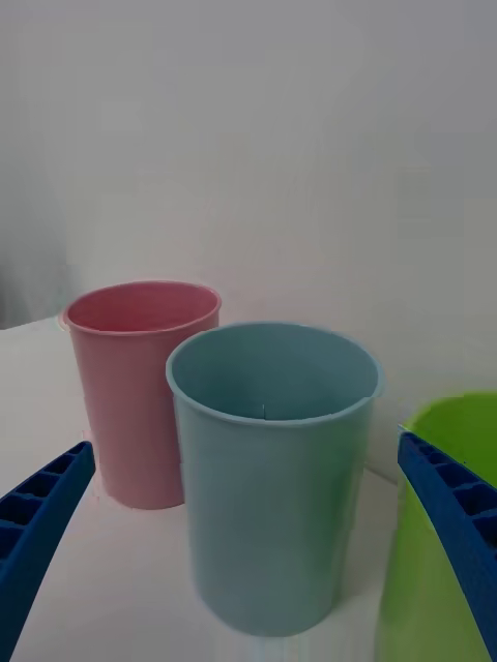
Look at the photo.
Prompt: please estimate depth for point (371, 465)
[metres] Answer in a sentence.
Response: Looking through the camera, point (371, 465) is about 0.522 m away.

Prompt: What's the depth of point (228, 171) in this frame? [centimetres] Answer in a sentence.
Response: Point (228, 171) appears at a camera distance of 54.4 cm.

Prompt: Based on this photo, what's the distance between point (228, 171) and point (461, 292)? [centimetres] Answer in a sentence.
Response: The real-world distance between point (228, 171) and point (461, 292) is approximately 33.1 cm.

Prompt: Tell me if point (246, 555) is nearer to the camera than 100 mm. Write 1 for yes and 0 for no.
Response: 0

